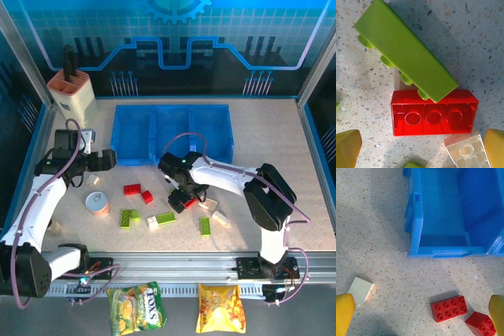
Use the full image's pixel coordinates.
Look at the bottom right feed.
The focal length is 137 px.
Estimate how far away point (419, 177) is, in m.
0.188
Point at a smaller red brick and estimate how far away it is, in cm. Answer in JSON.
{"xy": [480, 323], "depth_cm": 23.5}
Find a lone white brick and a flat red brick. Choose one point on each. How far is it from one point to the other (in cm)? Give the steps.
Lone white brick: at (359, 290), depth ≈ 22.6 cm
Flat red brick: at (449, 308), depth ≈ 24.8 cm
Offset in the image plane ≈ 15.8 cm
Depth offset = 24.8 - 22.6 = 2.2 cm
Distance = √(offset in the image plane² + depth offset²) = √(15.8² + 2.2²) = 16.0 cm
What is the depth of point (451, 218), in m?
0.313
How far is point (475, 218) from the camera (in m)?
0.279
